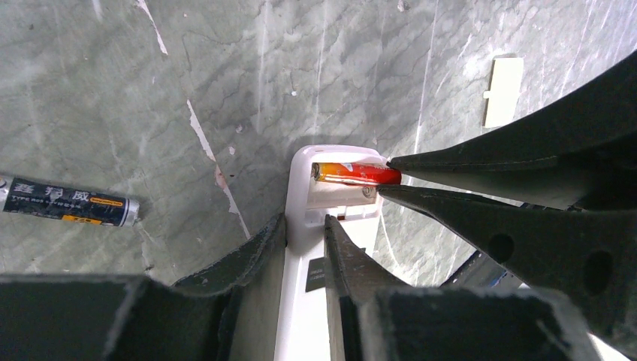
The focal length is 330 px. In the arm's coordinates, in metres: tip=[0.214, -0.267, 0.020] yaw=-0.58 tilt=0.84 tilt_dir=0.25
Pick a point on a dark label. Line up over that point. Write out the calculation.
Dark label: pixel (56, 202)
Spot straight below the gripper: (304, 220)
Error right in the image ~ -0.086 m
Error up in the image ~ 0.027 m
Image right, in the arm's axes = (cos(yaw), sin(yaw)) = (cos(-0.58), sin(-0.58)) = (0.836, -0.548)
Image up, in the arm's axes = (-sin(yaw), cos(yaw)) = (0.548, 0.836)
Move = error right * image right + error up * image up = -0.086 * (0.836, -0.548) + 0.027 * (0.548, 0.836) = (-0.057, 0.070) m
Goal = tip + move = (0.214, -0.267) + (-0.057, 0.070) = (0.157, -0.197) m
Length of the move = sqrt((-0.057)**2 + 0.070**2) = 0.090 m
Lined up already (within 0.02 m)? 0.090 >= 0.02, so no
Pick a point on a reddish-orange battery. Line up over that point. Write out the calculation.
Reddish-orange battery: pixel (345, 173)
Spot straight below the gripper: (304, 220)
Error right in the image ~ 0.018 m
Error up in the image ~ 0.021 m
Image right, in the arm's axes = (cos(yaw), sin(yaw)) = (cos(-0.58), sin(-0.58)) = (0.836, -0.548)
Image up, in the arm's axes = (-sin(yaw), cos(yaw)) = (0.548, 0.836)
Move = error right * image right + error up * image up = 0.018 * (0.836, -0.548) + 0.021 * (0.548, 0.836) = (0.027, 0.008) m
Goal = tip + move = (0.214, -0.267) + (0.027, 0.008) = (0.241, -0.259) m
Length of the move = sqrt(0.027**2 + 0.008**2) = 0.028 m
Lined up already (within 0.02 m)? 0.028 >= 0.02, so no
